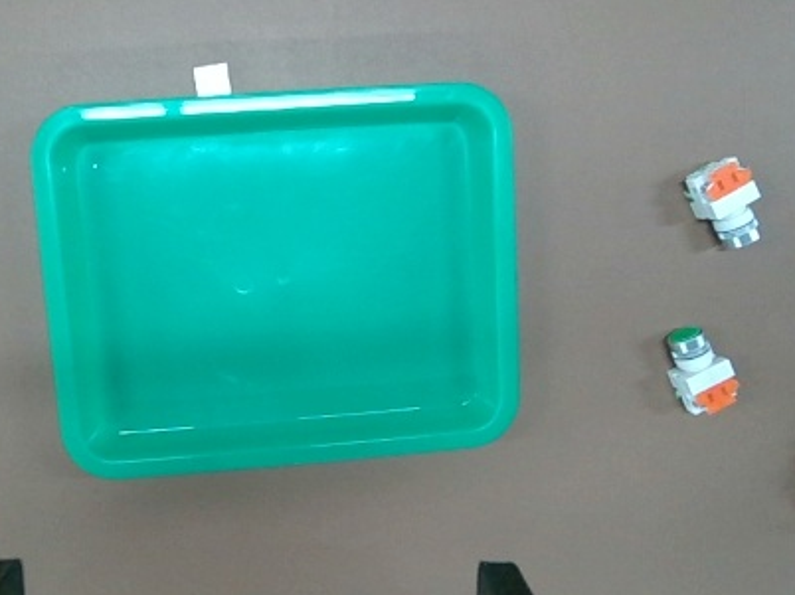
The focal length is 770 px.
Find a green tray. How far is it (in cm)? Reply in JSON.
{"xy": [279, 269], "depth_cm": 56.5}
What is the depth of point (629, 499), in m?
0.611
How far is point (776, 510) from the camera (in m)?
0.622
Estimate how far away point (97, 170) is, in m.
0.545
